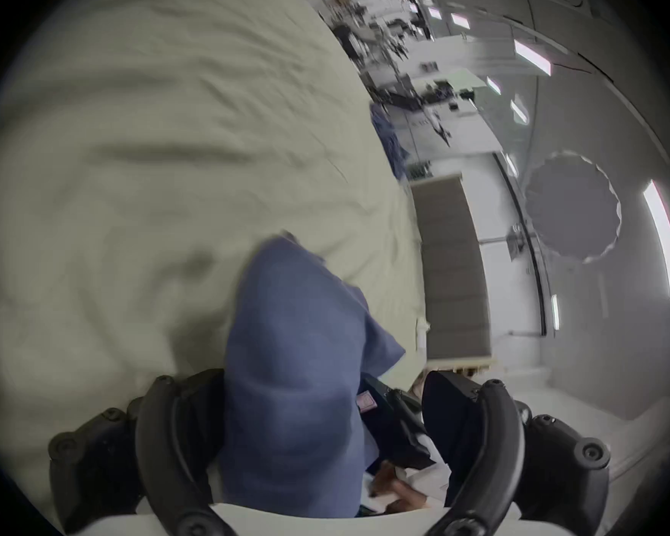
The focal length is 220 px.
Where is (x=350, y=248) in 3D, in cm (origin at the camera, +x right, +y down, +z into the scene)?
(2.4, -3.0, 32.9)

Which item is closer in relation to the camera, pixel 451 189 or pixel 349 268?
pixel 349 268

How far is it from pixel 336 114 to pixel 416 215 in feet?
3.22

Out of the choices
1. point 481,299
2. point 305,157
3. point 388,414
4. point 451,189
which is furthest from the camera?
point 451,189

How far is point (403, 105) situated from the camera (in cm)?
205.8

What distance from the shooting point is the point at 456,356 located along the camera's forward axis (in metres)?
0.93

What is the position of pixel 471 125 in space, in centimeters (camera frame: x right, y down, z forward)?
(208.6, -220.3, 241.5)

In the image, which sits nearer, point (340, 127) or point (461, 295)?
point (340, 127)

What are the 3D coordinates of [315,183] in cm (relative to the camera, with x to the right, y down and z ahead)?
(-2.3, -10.2, 24.9)

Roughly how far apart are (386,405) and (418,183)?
4.511 ft

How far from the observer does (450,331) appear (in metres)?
0.98

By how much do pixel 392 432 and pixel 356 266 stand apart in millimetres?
244

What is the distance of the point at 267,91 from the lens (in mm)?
161

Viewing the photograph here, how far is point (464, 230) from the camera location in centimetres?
108.1

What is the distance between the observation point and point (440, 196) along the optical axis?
118.8 cm

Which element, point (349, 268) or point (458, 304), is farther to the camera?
point (458, 304)

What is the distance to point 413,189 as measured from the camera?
1.28m

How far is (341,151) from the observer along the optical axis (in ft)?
1.15

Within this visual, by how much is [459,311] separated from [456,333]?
0.12 metres

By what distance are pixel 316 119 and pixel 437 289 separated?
103.0 centimetres

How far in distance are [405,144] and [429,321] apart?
2.71m

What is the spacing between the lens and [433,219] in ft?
3.83

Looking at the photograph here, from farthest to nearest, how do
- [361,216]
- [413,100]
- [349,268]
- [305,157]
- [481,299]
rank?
[413,100], [481,299], [361,216], [349,268], [305,157]
